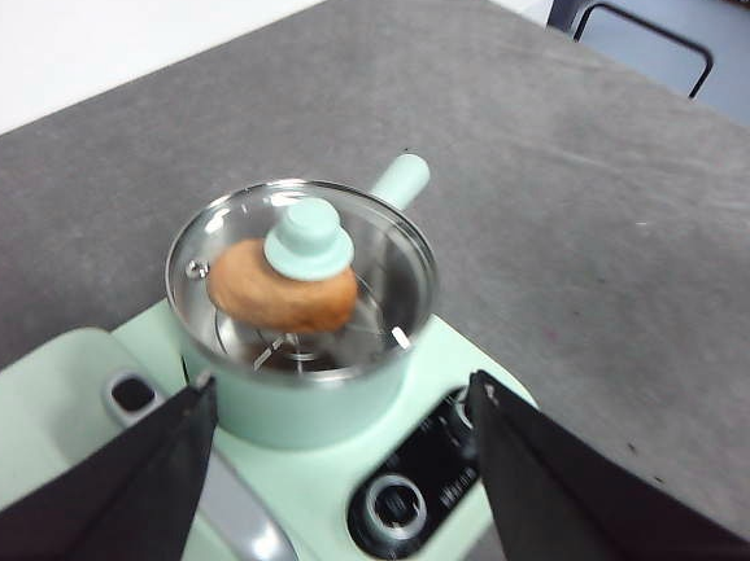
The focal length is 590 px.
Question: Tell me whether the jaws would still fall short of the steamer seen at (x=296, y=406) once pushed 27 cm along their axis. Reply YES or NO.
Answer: NO

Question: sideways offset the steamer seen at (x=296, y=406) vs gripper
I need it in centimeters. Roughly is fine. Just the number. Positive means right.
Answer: -3

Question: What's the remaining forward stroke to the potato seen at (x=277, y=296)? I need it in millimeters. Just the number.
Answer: 200

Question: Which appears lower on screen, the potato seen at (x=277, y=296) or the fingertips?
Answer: the fingertips

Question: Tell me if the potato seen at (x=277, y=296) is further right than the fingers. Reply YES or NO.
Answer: NO

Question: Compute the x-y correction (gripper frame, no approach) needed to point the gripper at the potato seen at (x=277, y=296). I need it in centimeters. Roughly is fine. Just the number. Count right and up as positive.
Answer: (-4, -7)

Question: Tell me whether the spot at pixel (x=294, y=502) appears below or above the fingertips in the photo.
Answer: below

